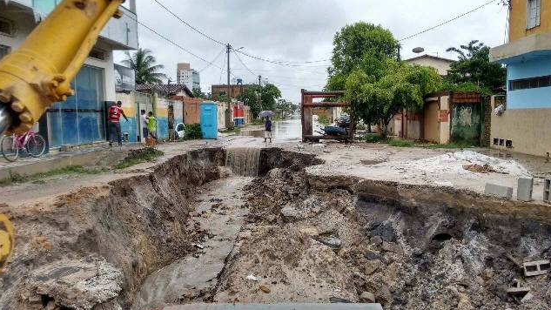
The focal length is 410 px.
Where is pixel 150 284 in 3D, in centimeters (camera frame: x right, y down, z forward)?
(-260, 268, 849)

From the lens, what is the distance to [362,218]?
9584mm

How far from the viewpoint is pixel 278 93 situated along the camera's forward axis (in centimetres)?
7481

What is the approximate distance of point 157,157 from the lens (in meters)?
14.7

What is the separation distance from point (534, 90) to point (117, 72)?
18.6 metres

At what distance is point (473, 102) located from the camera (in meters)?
18.9

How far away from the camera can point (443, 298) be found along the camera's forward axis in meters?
6.92

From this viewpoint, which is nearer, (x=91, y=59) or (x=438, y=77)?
(x=91, y=59)

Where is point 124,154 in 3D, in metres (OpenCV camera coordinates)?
(-5.05, -0.01, 13.63)

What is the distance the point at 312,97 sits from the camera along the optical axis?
21.7m

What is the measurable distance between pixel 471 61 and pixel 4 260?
30590mm

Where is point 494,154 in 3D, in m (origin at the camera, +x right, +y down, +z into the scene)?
(8.17, -0.02, 15.22)

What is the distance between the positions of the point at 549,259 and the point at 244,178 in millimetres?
13468

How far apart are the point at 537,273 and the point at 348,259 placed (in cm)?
330

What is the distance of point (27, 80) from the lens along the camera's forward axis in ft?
7.94

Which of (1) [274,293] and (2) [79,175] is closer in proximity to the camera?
(1) [274,293]

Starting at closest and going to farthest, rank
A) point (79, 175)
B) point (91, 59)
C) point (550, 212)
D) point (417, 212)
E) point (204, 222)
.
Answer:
point (550, 212) → point (417, 212) → point (79, 175) → point (204, 222) → point (91, 59)

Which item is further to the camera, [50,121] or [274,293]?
[50,121]

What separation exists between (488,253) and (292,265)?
141 inches

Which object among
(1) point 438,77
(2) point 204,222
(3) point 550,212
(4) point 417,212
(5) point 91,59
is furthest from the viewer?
(1) point 438,77

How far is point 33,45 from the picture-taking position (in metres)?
2.61

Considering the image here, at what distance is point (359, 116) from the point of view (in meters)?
21.6

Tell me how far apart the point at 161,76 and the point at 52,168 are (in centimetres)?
3210
